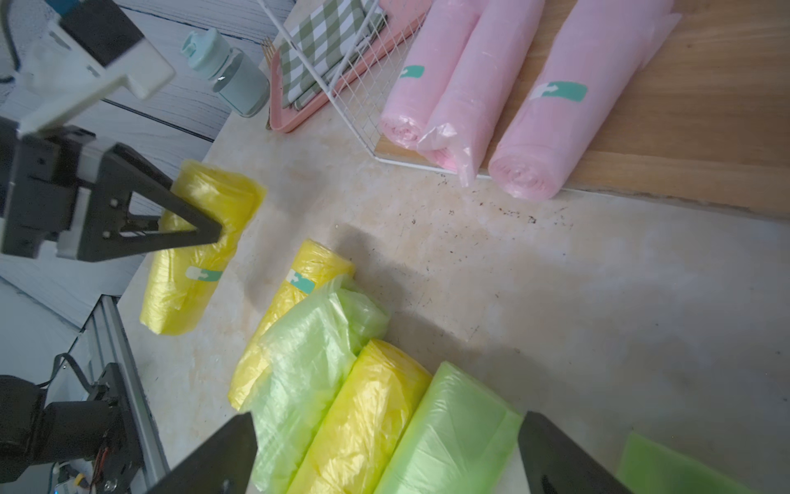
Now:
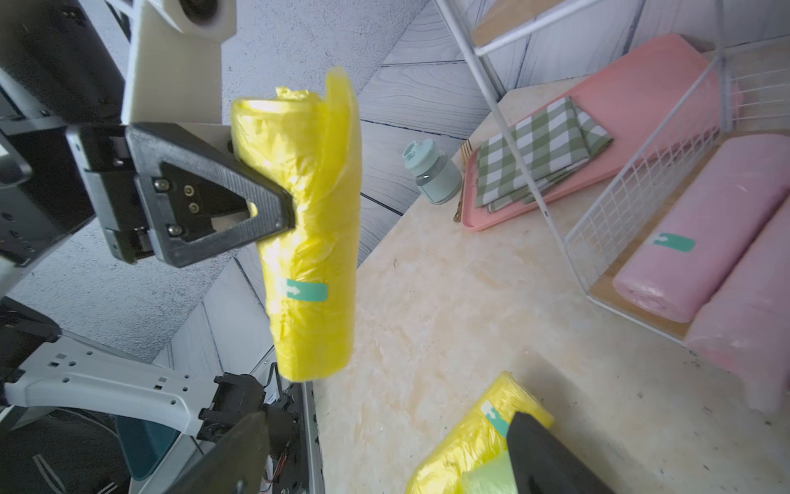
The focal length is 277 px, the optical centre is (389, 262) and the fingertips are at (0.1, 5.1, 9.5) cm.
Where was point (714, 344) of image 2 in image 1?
[434, 141]
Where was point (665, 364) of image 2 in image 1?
[427, 191]
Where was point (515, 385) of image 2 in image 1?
[318, 247]
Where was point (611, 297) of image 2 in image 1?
[388, 149]
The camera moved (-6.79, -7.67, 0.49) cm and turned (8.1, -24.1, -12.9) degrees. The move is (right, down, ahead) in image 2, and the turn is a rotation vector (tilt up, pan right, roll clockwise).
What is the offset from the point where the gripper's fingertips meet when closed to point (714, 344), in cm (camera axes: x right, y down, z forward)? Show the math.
Same point in image 1: (434, 141)
Lens distortion: small, but non-square pixels can throw off triangulation
Depth ≈ 15.7 cm
Right of the camera ≈ 18.5 cm
Down from the camera ≈ 4.3 cm
Offset = (right, down, depth) - fingertips = (18.5, 4.3, 15.7) - (0.1, 5.1, 9.5) = (18.4, -0.8, 6.2) cm
Would the fingertips close on that exact spot? no
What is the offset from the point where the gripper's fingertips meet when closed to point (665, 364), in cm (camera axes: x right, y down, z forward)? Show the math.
Same point in image 1: (427, 191)
Lens distortion: small, but non-square pixels can throw off triangulation
Depth ≈ 20.8 cm
Right of the camera ≈ 20.8 cm
Down from the camera ≈ 7.1 cm
Offset = (right, down, depth) - fingertips = (20.8, 7.1, 20.8) - (0.1, 5.1, 9.5) = (20.7, 2.0, 11.3) cm
Would the fingertips close on that exact spot? no
